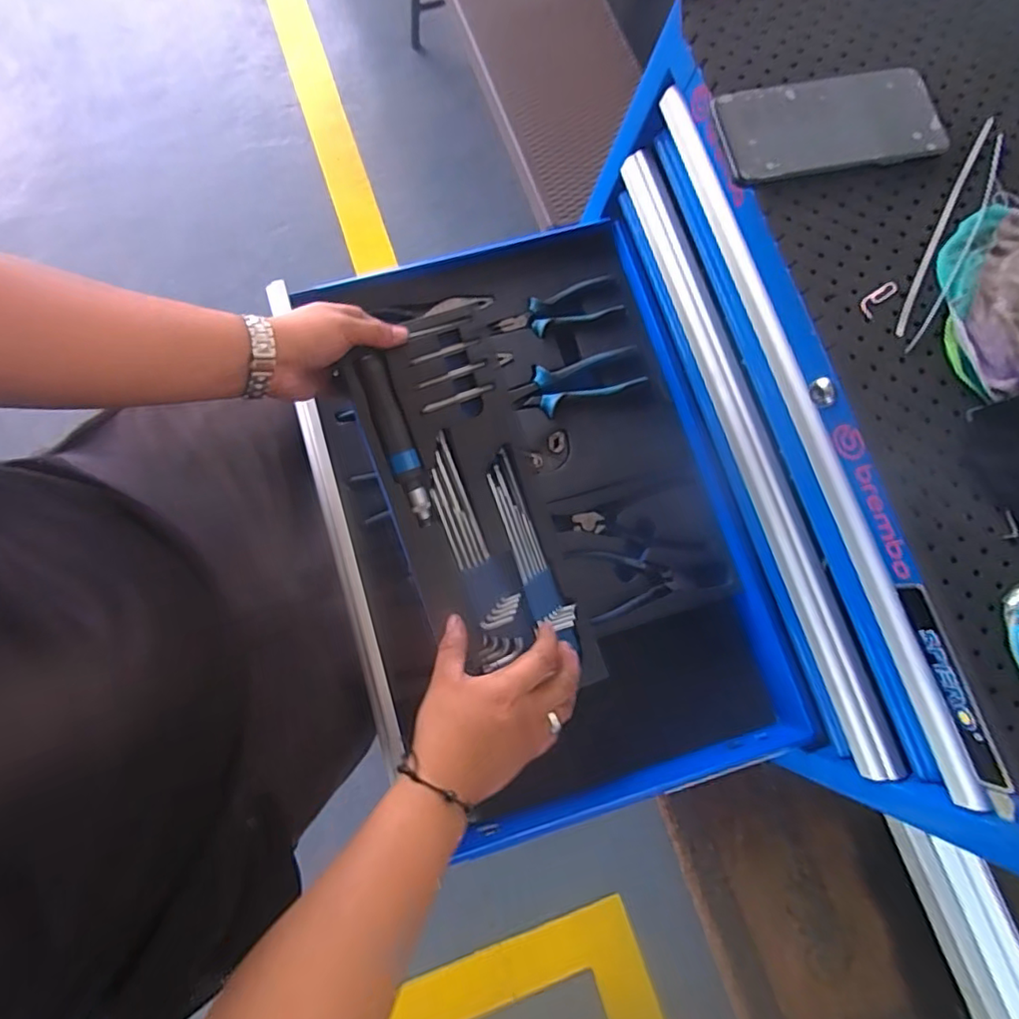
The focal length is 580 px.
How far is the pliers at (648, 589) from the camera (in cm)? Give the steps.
Opposite edges: (565, 582), (734, 582)
Physical size across the line of sight ~ 17.4 cm
Apparent size = 734 - 565 = 169 px
Distance = focal length * physical size / apparent size = 580 * 17.4 / 169 = 59.7 cm
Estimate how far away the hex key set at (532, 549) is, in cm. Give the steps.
Opposite edges: (495, 454), (578, 651)
Physical size across the line of sight ~ 20.6 cm
Apparent size = sqrt((578 - 495)**2 + (651 - 454)**2) = 214 px
Distance = focal length * physical size / apparent size = 580 * 20.6 / 214 = 55.8 cm
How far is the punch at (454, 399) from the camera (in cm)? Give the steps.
Opposite edges: (423, 408), (493, 389)
Physical size across the line of sight ~ 6.8 cm
Apparent size = sqrt((493 - 423)**2 + (408 - 389)**2) = 73 px
Distance = focal length * physical size / apparent size = 580 * 6.8 / 73 = 54.0 cm
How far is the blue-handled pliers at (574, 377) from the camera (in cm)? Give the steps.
Opposite edges: (515, 400), (644, 360)
Physical size across the line of sight ~ 14.9 cm
Apparent size = sqrt((644 - 515)**2 + (400 - 360)**2) = 135 px
Distance = focal length * physical size / apparent size = 580 * 14.9 / 135 = 64.0 cm
